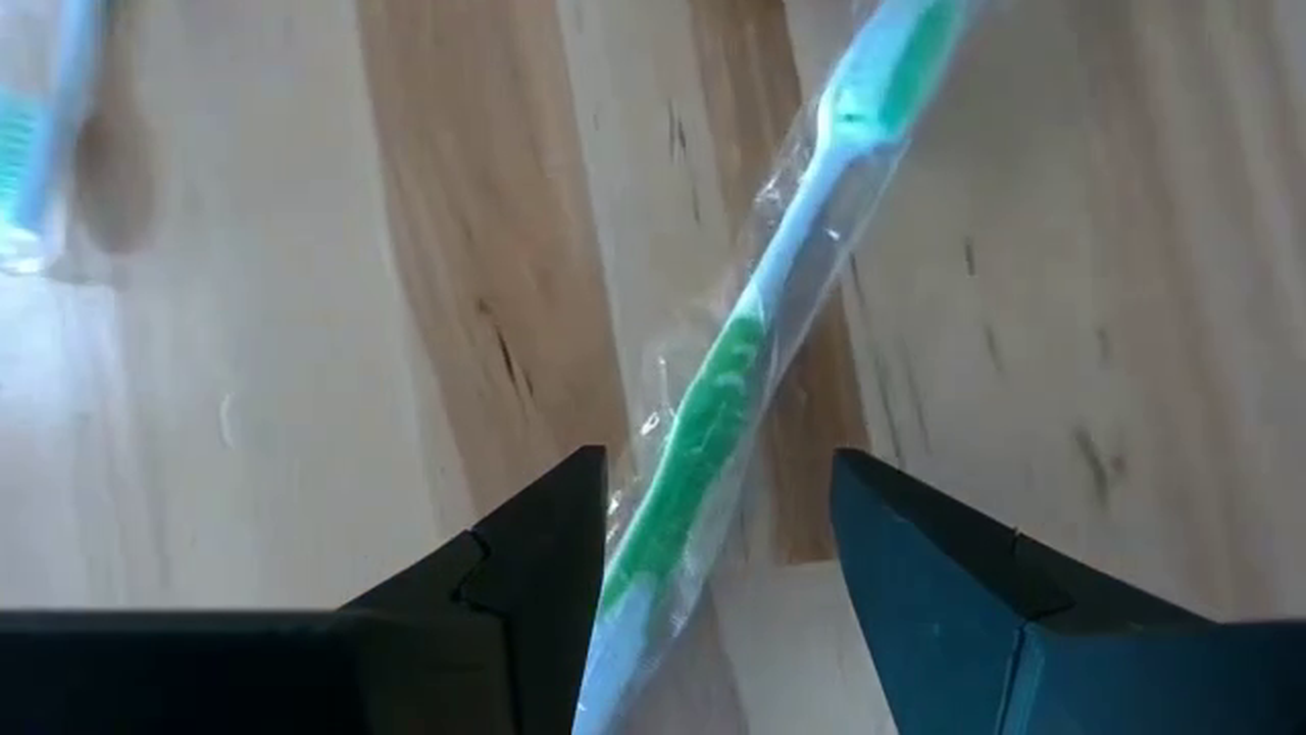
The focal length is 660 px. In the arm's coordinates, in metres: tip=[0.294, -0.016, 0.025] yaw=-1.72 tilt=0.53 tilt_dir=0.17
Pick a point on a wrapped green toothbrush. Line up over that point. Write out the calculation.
Wrapped green toothbrush: at (760, 350)
Spot straight below the gripper: (726, 486)
Offset right in the image: about 0.007 m
Offset up in the image: about 0.025 m
Image right, in the arm's axes = (cos(yaw), sin(yaw)) = (cos(-1.72), sin(-1.72)) = (-0.149, -0.989)
Image up, in the arm's axes = (-sin(yaw), cos(yaw)) = (0.989, -0.149)
Move = offset right * image right + offset up * image up = 0.007 * (-0.149, -0.989) + 0.025 * (0.989, -0.149) = (0.024, -0.011) m
New position = tip + move = (0.294, -0.016) + (0.024, -0.011) = (0.318, -0.027) m
Length of the move = sqrt(0.024^2 + (-0.011)^2) = 0.026 m
Lined up before the move (within 0.02 m)? 0.026 >= 0.02, so no
